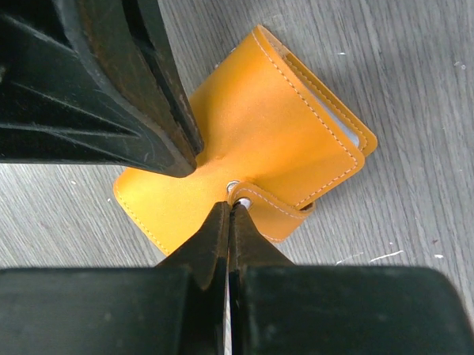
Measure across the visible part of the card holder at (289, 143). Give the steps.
Actual size ≈ 10.8 cm
Edges: (160, 248), (322, 83)
Size in pixels = sqrt((322 - 160)^2 + (248 - 83)^2) = 231 px
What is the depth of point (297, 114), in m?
0.132
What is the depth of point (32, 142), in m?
0.111
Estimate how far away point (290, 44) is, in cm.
15.0
